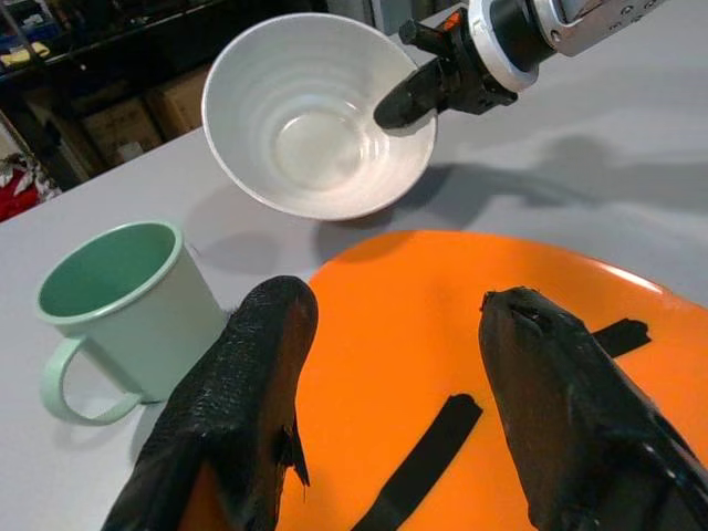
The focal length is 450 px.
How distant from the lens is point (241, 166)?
0.310 metres

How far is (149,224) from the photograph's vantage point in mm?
266

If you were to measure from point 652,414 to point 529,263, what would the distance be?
237mm

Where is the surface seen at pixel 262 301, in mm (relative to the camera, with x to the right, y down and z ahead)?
(-17, 6, 80)

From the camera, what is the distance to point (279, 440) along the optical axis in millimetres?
70

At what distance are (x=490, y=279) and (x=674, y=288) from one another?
0.333 feet

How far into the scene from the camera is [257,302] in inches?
3.12

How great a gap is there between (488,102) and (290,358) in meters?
0.274

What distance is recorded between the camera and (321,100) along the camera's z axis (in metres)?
0.356

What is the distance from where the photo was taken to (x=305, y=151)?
35.4 centimetres

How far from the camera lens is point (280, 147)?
349 millimetres

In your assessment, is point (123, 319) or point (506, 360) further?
point (123, 319)

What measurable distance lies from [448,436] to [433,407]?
1.7 cm

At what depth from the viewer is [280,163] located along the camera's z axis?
13.61 inches

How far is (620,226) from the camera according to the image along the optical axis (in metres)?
0.307

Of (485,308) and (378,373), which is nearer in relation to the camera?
(485,308)

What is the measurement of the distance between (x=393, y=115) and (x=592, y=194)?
0.527ft

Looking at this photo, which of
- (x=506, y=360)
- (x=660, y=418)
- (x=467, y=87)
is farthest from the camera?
(x=467, y=87)

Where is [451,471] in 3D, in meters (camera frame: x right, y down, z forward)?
(0.041, 0.089, 0.199)

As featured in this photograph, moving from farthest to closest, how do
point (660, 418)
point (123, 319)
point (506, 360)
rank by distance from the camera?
point (123, 319) > point (506, 360) > point (660, 418)

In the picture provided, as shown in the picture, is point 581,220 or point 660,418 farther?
point 581,220

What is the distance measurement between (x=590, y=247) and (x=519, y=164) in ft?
0.384

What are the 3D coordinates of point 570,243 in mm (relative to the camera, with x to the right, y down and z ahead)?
(143, -16, 303)
